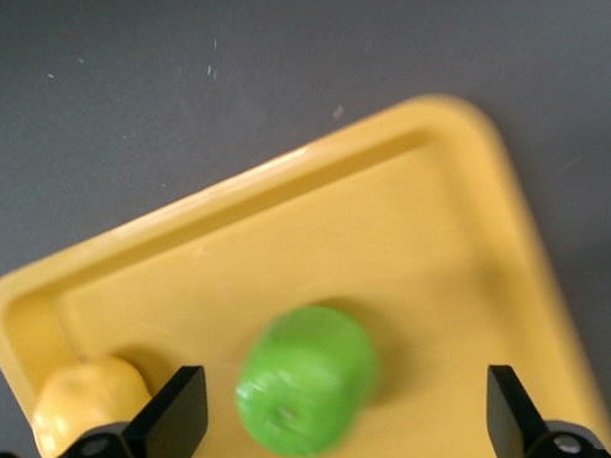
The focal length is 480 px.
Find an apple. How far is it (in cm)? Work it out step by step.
Pixel: (306, 382)
Edge pixels: (263, 445), (349, 316)
Apparent size = √((349 - 263)² + (445 - 316)²) = 155 px
Real size ≈ 7.9 cm
Distance = focal length × real size / apparent size = 480 × 7.9 / 155 = 24.5 cm
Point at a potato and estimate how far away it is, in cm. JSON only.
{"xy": [83, 400], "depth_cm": 26.3}
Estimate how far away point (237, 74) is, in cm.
27.9
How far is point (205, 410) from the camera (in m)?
0.152
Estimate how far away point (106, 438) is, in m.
0.107
